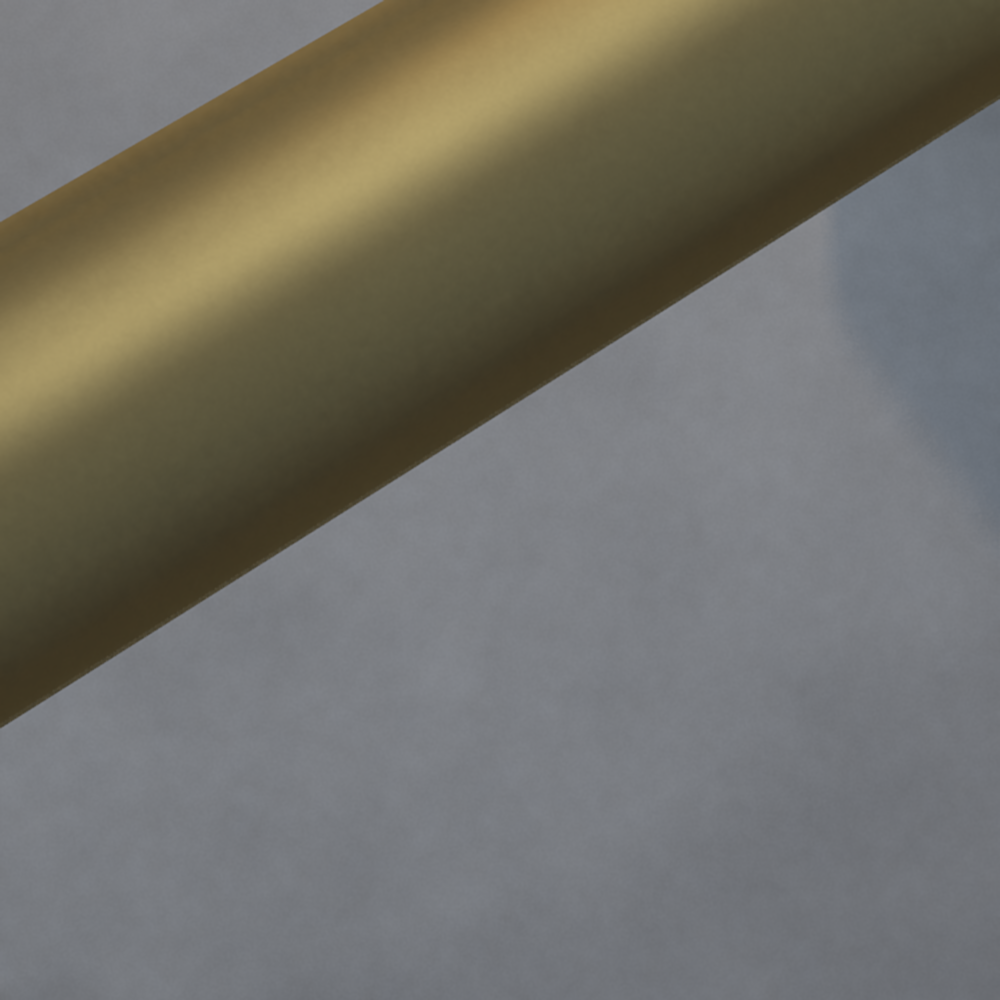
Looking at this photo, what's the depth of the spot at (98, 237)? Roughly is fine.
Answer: The distance from the camera to the spot at (98, 237) is 53 cm.
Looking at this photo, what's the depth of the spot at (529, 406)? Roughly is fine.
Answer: The distance from the camera to the spot at (529, 406) is 100 cm.
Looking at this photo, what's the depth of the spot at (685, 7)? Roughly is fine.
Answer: The distance from the camera to the spot at (685, 7) is 56 cm.
